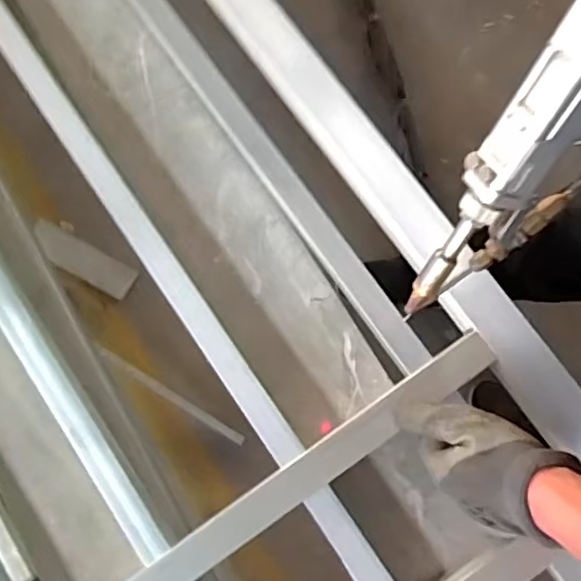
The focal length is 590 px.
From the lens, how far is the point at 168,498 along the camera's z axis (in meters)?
0.561

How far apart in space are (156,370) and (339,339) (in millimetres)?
773

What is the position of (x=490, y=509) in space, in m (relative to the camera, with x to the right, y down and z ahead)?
(0.143, 0.156, 0.421)

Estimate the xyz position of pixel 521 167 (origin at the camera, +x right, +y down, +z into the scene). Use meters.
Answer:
(0.137, -0.073, 0.352)

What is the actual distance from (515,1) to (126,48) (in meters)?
1.091

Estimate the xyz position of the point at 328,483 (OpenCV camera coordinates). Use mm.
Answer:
(31, 159, 489)

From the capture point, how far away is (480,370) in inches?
20.12

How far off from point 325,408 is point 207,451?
0.695 metres

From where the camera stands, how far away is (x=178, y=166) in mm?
586

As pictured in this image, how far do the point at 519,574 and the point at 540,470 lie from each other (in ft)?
0.478

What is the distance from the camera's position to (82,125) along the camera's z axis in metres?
0.575

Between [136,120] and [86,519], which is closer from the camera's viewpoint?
[86,519]

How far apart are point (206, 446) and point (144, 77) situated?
77.4 cm

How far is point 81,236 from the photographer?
4.274ft

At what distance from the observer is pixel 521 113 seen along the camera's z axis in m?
0.345

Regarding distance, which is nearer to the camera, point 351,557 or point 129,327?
point 351,557

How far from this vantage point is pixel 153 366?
4.074 ft

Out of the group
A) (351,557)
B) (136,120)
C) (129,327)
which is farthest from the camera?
(129,327)

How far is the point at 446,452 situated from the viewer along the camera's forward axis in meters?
0.440

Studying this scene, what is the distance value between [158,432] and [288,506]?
0.737 metres

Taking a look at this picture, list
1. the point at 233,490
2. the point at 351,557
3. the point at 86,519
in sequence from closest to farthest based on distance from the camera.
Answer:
1. the point at 351,557
2. the point at 86,519
3. the point at 233,490

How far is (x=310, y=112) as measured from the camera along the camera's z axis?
56.9 centimetres
